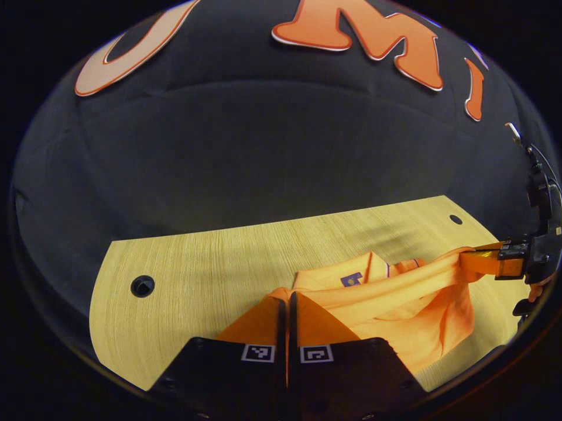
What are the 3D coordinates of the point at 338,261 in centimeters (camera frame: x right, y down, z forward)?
(10.5, 10.5, 31.8)

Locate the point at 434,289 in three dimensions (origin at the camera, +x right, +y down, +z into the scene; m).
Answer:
(0.212, 0.124, 0.171)

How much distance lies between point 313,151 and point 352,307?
27.5 cm

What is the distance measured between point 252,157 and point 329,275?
9.94 inches

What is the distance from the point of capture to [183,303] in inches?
9.28

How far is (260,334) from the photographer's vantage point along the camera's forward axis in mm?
80

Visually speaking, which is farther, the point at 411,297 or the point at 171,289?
the point at 171,289

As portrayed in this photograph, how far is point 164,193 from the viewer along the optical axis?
0.296 meters

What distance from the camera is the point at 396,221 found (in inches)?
16.15

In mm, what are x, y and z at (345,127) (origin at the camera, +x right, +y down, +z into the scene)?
(110, -163, 280)

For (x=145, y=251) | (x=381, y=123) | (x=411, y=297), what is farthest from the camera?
(x=145, y=251)

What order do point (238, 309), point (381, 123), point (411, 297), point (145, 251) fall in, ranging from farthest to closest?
point (145, 251)
point (381, 123)
point (238, 309)
point (411, 297)

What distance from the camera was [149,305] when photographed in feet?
0.720

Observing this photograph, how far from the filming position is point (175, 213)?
33.3 cm

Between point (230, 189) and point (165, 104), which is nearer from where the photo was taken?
point (165, 104)

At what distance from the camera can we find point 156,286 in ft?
0.839

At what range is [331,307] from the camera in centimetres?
17.0

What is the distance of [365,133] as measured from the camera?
0.293 m

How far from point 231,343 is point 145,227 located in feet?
1.287

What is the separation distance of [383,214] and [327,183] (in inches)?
7.93

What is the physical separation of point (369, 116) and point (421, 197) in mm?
418

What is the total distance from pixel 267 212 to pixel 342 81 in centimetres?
31.6

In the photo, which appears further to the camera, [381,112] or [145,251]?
[145,251]
